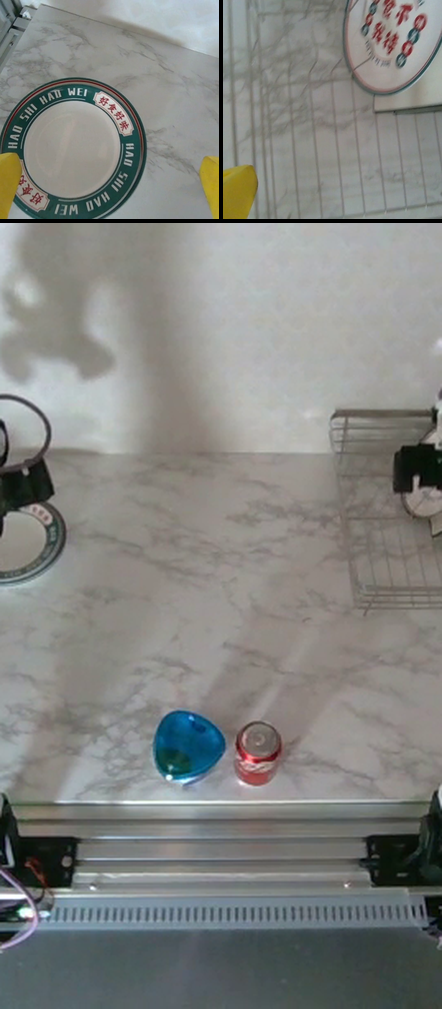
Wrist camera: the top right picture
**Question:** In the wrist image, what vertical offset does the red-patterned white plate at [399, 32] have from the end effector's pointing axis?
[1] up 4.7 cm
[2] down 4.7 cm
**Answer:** [1] up 4.7 cm

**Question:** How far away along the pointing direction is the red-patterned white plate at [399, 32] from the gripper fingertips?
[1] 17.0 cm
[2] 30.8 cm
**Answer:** [1] 17.0 cm

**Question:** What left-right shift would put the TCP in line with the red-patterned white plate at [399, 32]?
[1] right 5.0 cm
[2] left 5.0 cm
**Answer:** [1] right 5.0 cm

